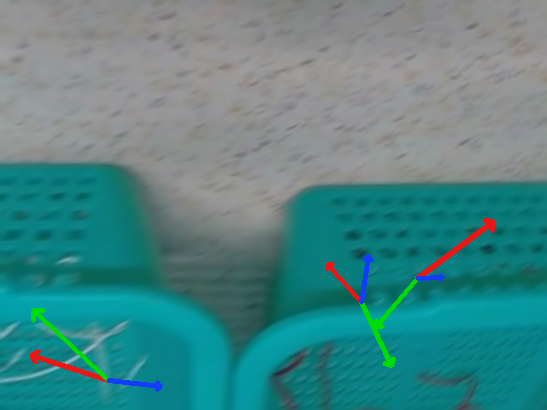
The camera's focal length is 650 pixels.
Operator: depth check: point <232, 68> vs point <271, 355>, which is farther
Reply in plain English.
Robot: Checking point <232, 68> against point <271, 355>, the farther from the camera turns out to be point <232, 68>.
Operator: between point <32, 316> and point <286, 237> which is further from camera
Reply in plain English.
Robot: Given point <32, 316> and point <286, 237>, the farther one from the lens is point <286, 237>.
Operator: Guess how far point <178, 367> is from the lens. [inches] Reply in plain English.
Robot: The scene depth at point <178, 367> is 10.0 inches.
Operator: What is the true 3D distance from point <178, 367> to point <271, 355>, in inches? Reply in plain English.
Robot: Going straight from point <178, 367> to point <271, 355> covers 2.2 inches.
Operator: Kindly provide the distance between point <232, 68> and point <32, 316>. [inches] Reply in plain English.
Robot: The distance separating point <232, 68> and point <32, 316> is roughly 4.9 inches.
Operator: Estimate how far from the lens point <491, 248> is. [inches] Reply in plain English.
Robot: In this image, the depth of point <491, 248> is roughly 10.2 inches.
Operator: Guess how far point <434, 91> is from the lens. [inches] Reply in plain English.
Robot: Measured from the camera, point <434, 91> is 10.9 inches away.
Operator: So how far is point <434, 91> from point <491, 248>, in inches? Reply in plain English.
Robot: distance from point <434, 91> to point <491, 248> is roughly 2.8 inches
